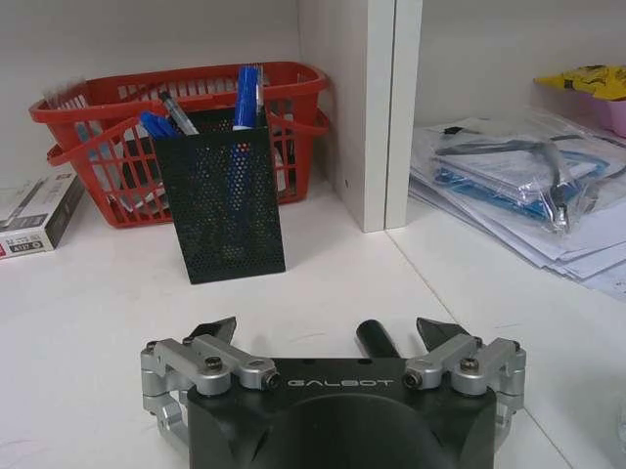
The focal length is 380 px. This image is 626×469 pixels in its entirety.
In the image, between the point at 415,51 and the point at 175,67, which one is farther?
the point at 175,67

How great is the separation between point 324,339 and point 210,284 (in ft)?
0.33

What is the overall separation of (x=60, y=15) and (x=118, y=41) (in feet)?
0.19

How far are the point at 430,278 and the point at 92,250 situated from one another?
28.5cm

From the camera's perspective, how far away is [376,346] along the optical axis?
0.21m

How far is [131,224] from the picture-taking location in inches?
14.16

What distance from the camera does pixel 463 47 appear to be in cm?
51.4

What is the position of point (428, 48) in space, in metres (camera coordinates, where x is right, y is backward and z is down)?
(0.160, -0.505, -0.251)

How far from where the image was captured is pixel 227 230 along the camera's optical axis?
0.26 meters

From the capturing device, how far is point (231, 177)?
0.24m

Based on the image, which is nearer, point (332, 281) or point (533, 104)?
point (332, 281)

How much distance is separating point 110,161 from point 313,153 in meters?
0.24

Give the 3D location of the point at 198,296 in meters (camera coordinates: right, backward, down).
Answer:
(-0.079, -0.273, 0.042)

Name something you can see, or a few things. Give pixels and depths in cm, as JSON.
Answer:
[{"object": "black pen cup", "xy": [220, 195], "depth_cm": 25.0}]

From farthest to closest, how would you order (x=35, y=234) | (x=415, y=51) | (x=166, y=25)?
(x=166, y=25)
(x=35, y=234)
(x=415, y=51)

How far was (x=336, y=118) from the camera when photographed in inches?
14.07

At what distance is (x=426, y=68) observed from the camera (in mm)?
518

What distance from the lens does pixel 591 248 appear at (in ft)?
0.89
